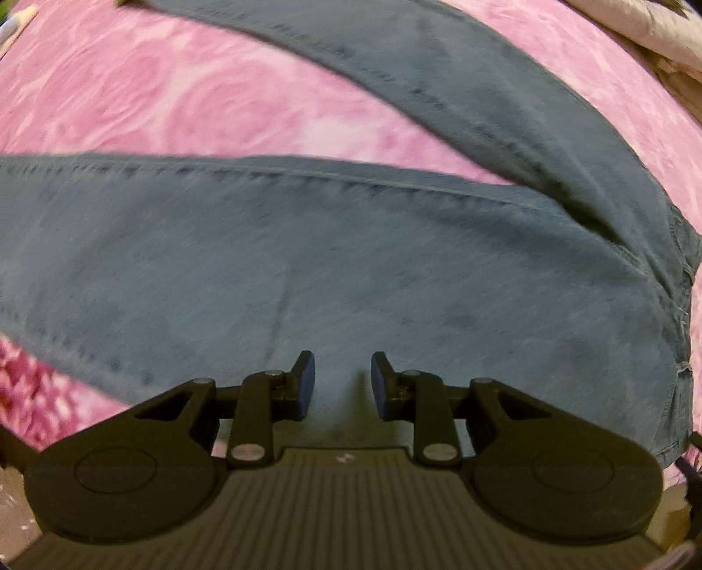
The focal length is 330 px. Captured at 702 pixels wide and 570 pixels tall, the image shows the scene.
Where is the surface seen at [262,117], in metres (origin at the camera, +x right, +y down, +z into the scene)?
(-0.068, -0.135, 0.227)

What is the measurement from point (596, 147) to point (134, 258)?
1.520ft

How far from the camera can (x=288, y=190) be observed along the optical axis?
8.38 inches

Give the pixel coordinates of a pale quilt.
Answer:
(667,48)

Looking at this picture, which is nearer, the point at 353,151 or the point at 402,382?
the point at 402,382

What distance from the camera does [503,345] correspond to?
20.1cm

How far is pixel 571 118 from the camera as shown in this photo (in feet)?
0.89

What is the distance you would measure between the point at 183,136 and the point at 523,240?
0.905ft

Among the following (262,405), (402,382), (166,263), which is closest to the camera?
(262,405)

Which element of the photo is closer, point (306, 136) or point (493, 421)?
point (493, 421)

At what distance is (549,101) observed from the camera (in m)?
0.27

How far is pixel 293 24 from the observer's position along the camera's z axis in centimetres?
24.0

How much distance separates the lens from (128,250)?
194 mm

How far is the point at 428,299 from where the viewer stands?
20.4cm

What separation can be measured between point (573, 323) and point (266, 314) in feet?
0.74

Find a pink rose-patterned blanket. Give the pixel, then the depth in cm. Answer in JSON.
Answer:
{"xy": [184, 101], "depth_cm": 22.0}

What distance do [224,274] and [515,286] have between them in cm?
19.9

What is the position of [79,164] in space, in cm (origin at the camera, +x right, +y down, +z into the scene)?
(-23.7, -10.9, 19.9)

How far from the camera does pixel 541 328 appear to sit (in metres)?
0.21
